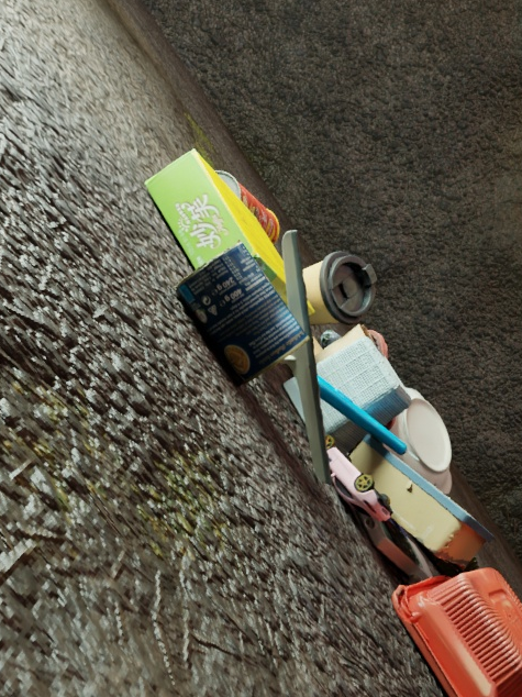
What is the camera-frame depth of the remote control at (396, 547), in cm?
110.3
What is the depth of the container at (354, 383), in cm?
114.4
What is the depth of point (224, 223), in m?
1.12
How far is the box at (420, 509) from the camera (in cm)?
108.7
